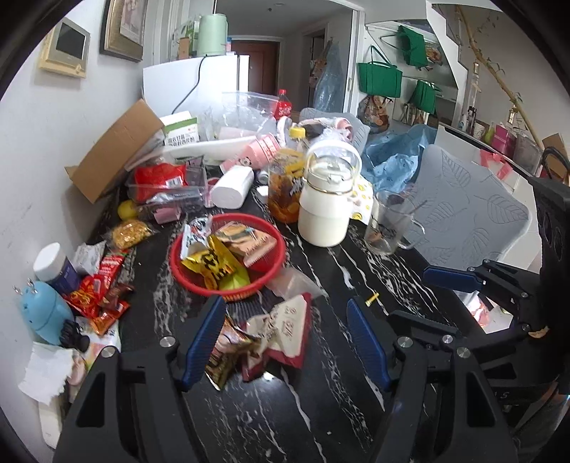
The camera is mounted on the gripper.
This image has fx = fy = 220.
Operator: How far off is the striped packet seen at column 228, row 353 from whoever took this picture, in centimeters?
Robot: 20.9 cm
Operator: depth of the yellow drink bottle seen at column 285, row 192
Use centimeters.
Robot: 42.2 cm
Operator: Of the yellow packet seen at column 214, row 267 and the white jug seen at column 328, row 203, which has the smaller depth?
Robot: the yellow packet
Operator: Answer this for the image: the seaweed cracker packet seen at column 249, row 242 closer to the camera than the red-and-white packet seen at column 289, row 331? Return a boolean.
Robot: false
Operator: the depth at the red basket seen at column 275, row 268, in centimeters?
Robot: 29.5 cm
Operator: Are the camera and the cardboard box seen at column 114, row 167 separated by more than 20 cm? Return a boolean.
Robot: true
